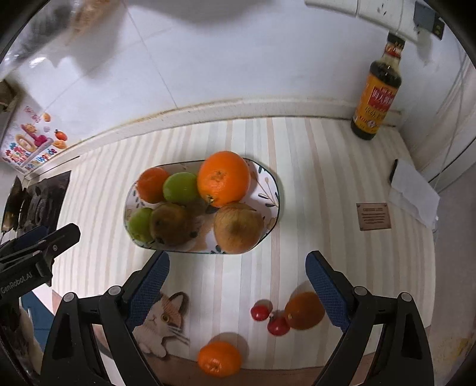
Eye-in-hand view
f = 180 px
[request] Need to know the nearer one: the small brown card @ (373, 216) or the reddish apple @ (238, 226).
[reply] the reddish apple
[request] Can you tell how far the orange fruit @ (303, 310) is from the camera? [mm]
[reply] around 185 mm
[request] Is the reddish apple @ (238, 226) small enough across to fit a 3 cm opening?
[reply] no
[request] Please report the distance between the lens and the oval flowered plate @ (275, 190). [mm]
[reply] around 273 mm
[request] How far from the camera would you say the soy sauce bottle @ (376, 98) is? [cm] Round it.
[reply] around 21 cm
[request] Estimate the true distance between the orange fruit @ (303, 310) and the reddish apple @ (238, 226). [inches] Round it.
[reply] around 5 in
